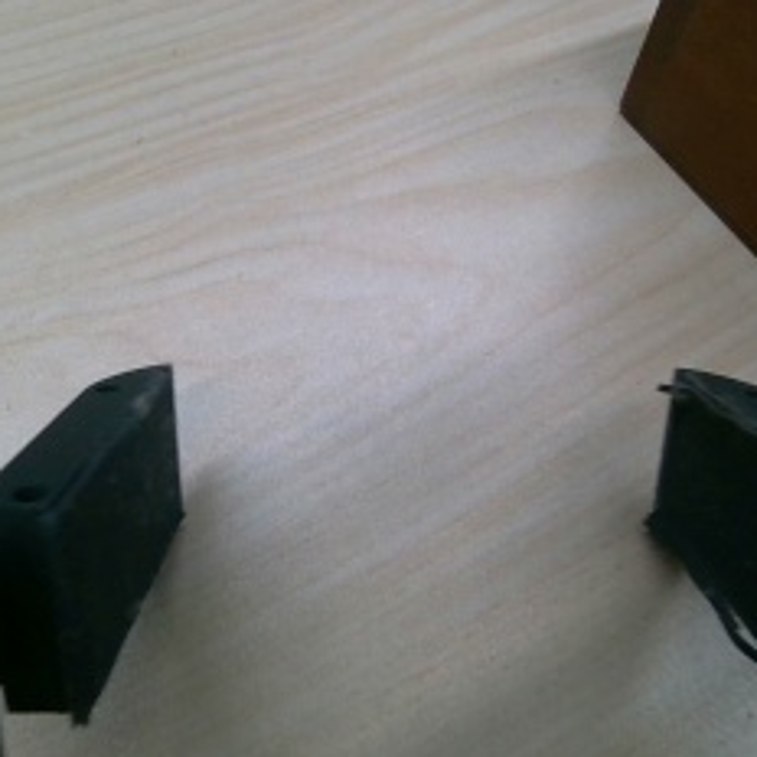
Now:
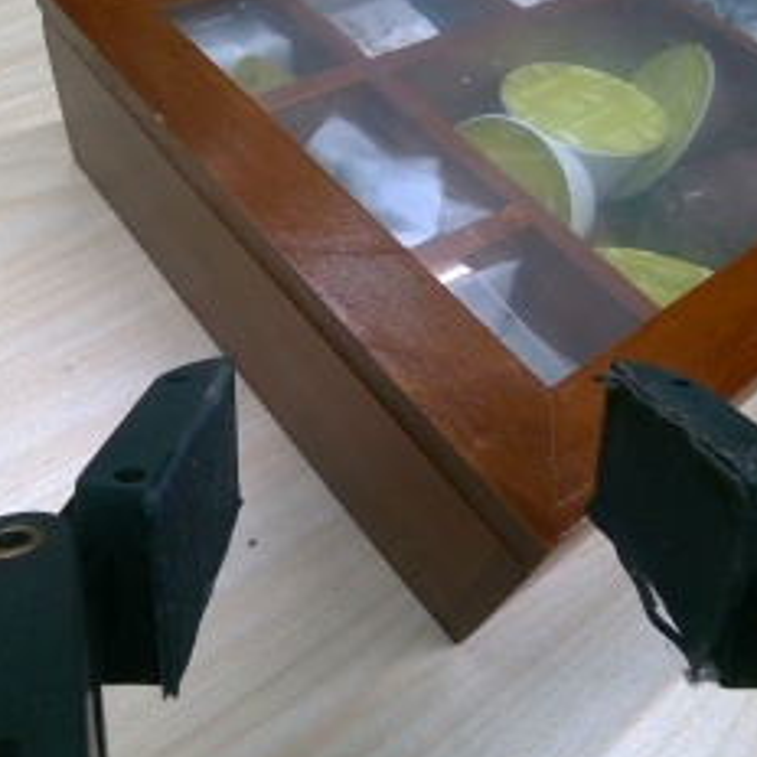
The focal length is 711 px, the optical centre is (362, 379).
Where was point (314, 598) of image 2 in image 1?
out of view
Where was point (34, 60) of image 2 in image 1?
out of view
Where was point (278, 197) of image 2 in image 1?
out of view
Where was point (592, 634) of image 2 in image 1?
out of view
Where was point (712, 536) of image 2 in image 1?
on the gripper
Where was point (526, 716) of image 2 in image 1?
out of view
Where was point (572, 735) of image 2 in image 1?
out of view
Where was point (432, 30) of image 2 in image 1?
out of view
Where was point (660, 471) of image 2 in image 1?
on the gripper
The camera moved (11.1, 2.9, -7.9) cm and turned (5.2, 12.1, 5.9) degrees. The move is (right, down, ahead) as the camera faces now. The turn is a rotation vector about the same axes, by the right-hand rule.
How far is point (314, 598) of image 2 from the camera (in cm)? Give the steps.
In image 1: out of view, so can't triangulate
Depth ≈ 16.4 cm
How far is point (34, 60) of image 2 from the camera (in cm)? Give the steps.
In image 1: out of view, so can't triangulate
Depth ≈ 26.2 cm
